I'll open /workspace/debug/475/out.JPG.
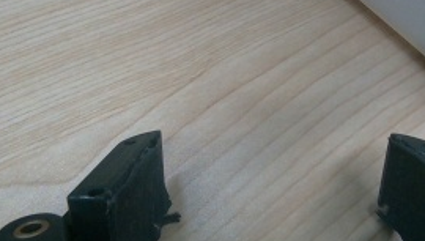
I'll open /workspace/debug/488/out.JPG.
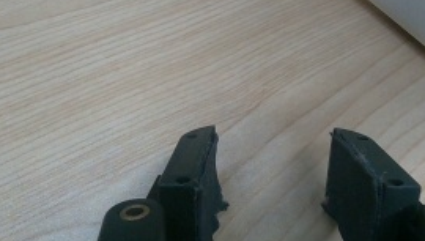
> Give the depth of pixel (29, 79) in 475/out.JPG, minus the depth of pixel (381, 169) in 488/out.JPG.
6.3 cm.
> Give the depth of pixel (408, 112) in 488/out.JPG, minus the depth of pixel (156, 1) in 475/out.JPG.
-3.2 cm.
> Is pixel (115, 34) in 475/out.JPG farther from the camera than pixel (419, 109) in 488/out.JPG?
Yes.
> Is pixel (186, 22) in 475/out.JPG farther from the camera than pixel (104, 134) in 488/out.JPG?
Yes.
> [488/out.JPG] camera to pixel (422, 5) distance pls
12.8 cm.
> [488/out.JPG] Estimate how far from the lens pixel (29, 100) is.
13.3 cm.
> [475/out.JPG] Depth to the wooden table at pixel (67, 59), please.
13.9 cm.
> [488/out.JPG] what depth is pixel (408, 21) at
13.6 cm.
